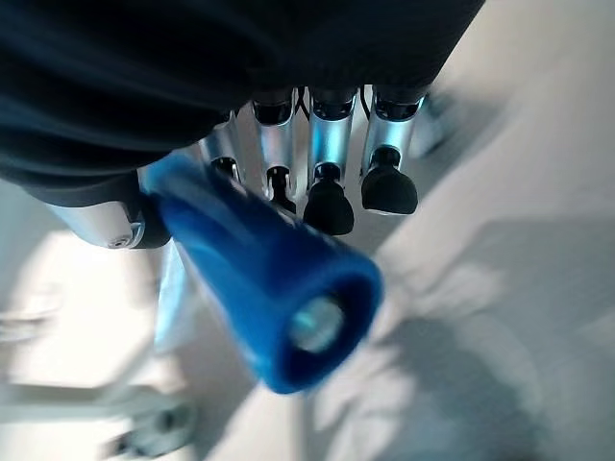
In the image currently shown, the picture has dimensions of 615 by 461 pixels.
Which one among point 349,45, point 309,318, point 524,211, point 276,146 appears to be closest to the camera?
point 349,45

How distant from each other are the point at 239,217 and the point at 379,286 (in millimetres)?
62

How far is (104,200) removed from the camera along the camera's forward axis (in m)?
0.072

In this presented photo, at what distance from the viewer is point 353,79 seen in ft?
0.264

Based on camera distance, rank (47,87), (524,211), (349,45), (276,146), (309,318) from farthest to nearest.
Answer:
(524,211) > (276,146) > (309,318) > (349,45) > (47,87)

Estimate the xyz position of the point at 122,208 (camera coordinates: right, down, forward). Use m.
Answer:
(-0.043, -0.009, 0.077)

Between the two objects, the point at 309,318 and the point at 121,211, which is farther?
the point at 309,318

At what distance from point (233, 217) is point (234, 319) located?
30 mm

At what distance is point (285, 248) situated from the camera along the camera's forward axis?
7.8cm

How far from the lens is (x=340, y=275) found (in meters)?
0.073

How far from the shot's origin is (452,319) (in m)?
0.415

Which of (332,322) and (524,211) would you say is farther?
(524,211)

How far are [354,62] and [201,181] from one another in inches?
1.99

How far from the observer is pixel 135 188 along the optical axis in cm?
8.0

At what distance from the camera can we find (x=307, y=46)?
6.1cm

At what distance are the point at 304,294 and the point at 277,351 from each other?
2.1cm

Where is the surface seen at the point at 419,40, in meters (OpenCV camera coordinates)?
(0.030, -0.049, 0.072)

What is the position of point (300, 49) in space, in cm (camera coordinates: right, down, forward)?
(0.1, -3.9, 6.0)

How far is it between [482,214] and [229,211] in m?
0.460

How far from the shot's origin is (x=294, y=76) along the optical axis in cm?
6.9

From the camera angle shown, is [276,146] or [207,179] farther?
[276,146]

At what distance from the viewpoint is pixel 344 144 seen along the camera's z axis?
0.474ft

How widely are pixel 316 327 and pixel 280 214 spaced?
0.168 feet
